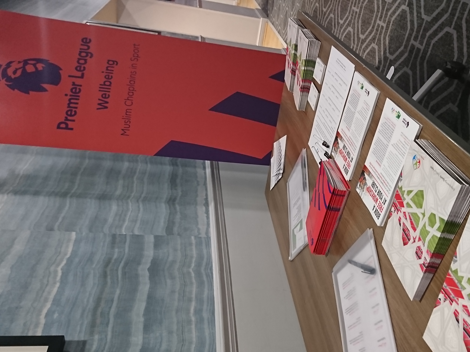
So how far away from us is the red booklet stack near (326, 207) in this picture, in centimeters? Format: JSON
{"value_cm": 110.5}

The red booklet stack near (326, 207), length end to end, in centimeters? Format: JSON
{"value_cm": 20.2}

How far away does the green and white geometric cover near (420, 219) sit from the point where this was shot, in centimeters? Format: JSON
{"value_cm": 80.6}

Please tell me the depth of the white paper document near (366, 323) as seen from the camera. I need it in centimeters. Format: JSON
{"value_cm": 97.9}

